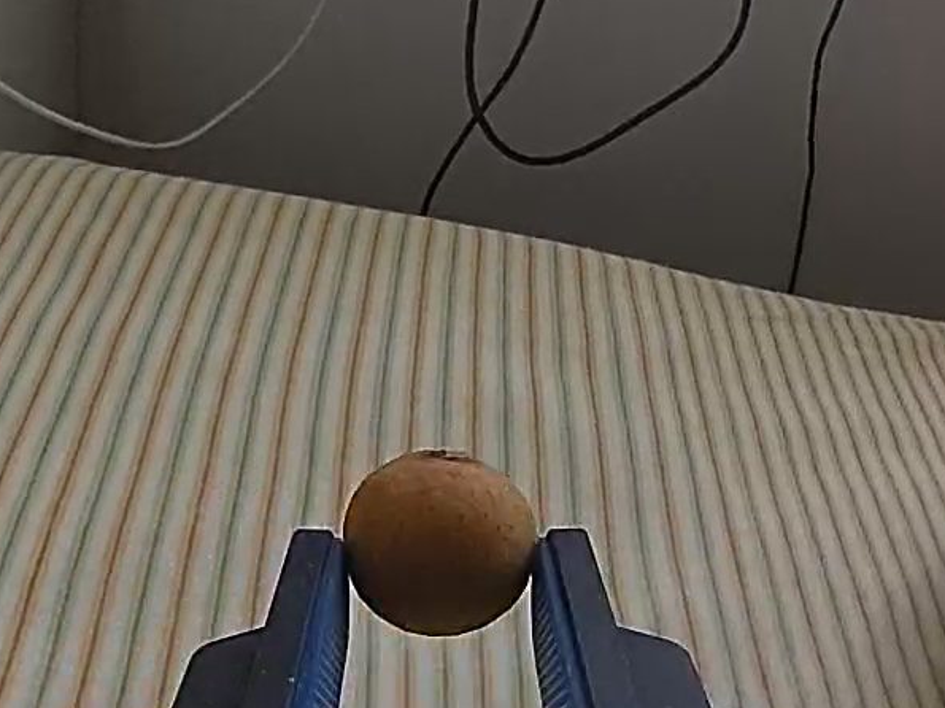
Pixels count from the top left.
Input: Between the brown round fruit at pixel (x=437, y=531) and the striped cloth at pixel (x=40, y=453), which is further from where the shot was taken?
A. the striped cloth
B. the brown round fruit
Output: A. the striped cloth
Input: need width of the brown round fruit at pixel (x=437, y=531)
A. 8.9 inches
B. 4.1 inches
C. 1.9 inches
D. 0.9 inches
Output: D. 0.9 inches
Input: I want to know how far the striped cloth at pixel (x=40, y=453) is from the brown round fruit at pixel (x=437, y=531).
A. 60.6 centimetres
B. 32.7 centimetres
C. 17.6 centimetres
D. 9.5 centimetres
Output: C. 17.6 centimetres
